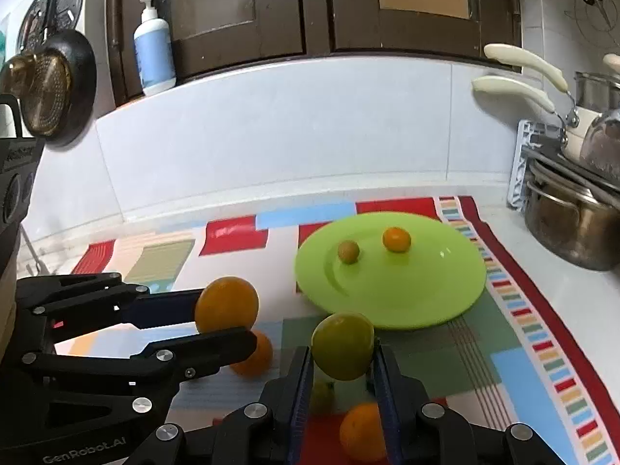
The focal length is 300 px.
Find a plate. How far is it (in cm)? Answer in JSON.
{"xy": [429, 284], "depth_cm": 31.5}
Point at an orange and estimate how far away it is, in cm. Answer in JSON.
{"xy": [226, 302], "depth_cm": 13.4}
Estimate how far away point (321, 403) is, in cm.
20.0
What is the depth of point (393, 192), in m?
0.451
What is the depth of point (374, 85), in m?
0.363
